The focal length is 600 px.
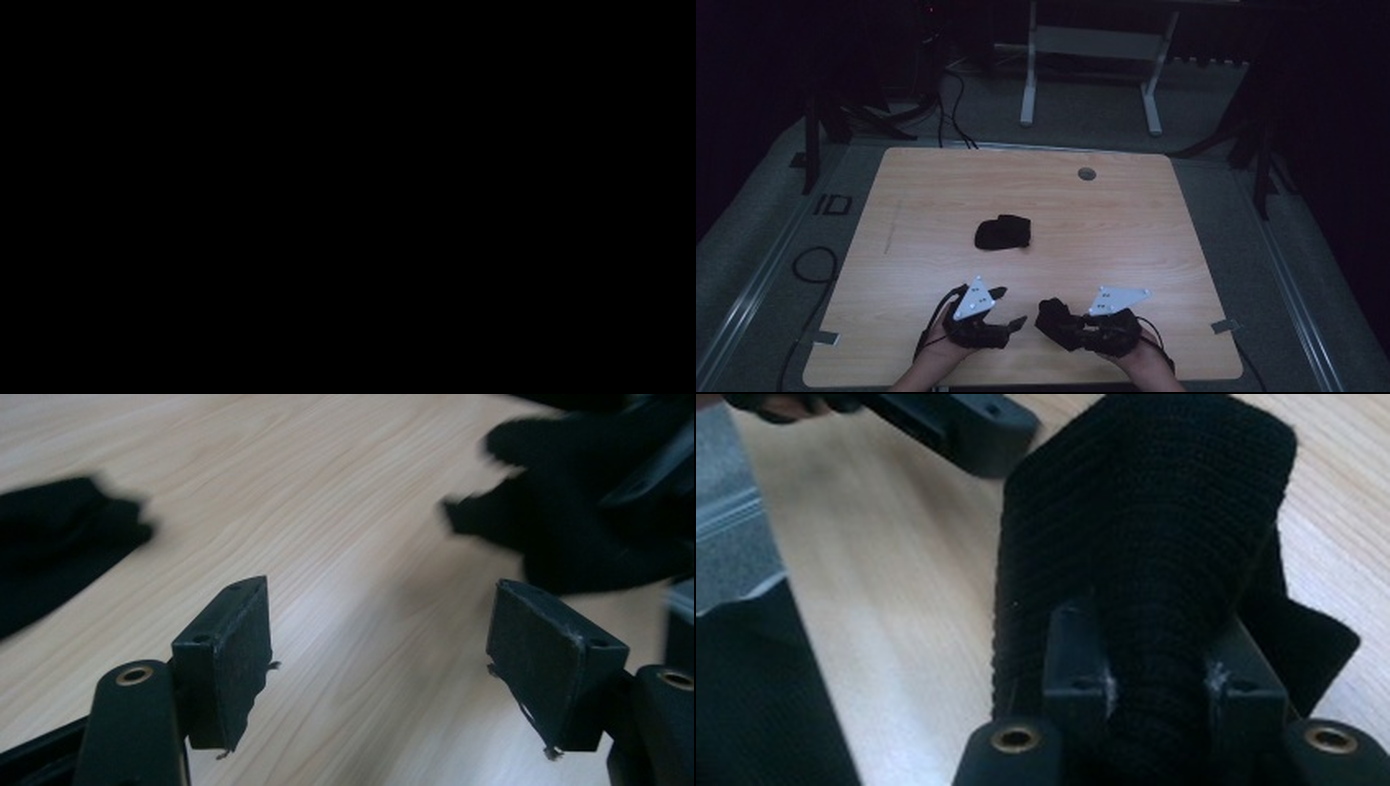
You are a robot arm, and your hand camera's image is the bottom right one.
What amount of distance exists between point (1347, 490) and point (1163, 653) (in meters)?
0.176

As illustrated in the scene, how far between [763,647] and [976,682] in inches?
4.09

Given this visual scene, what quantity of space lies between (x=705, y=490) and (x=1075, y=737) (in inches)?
57.09

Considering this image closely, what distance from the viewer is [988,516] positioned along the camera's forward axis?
247mm

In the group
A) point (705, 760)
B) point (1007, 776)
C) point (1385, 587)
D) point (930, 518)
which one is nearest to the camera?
point (1007, 776)

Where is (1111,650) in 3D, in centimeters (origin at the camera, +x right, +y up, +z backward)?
(1.0, -0.8, -8.3)

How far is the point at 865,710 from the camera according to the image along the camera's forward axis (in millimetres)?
204

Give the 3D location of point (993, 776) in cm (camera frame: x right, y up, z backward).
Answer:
(-0.5, -2.0, -6.4)

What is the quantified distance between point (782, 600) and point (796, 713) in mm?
71

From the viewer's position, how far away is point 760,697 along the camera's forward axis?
0.760ft

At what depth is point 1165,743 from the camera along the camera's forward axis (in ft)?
0.240

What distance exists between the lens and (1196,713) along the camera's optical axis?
0.076 metres

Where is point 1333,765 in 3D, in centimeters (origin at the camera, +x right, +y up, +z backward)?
(3.3, -2.0, -6.4)

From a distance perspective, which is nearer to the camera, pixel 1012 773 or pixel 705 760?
pixel 1012 773

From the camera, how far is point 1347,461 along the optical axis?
22.7 centimetres

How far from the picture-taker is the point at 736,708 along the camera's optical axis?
0.229 meters

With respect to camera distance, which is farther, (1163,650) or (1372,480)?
(1372,480)

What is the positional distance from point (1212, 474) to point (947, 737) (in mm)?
141

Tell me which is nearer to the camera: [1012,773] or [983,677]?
[1012,773]

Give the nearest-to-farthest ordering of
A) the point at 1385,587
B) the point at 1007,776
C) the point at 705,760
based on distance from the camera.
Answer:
the point at 1007,776
the point at 1385,587
the point at 705,760

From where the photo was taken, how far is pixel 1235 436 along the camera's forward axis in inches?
3.11

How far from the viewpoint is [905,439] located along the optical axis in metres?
0.287

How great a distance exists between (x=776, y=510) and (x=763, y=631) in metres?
0.055
